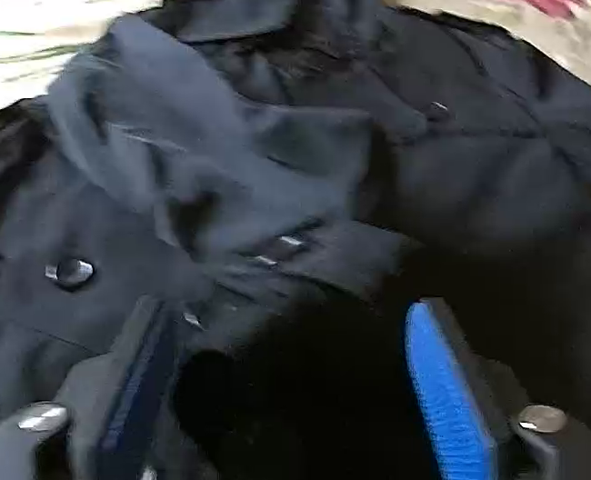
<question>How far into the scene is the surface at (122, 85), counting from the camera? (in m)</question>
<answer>About 0.417m.</answer>
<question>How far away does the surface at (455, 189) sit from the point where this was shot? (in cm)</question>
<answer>About 35.0cm.</answer>
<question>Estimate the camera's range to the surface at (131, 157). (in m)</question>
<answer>About 0.362m.</answer>
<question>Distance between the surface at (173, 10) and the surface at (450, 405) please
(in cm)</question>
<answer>About 51.5cm.</answer>
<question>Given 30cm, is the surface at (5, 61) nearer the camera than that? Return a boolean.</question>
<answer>False</answer>
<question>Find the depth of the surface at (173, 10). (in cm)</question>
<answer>About 51.3cm.</answer>
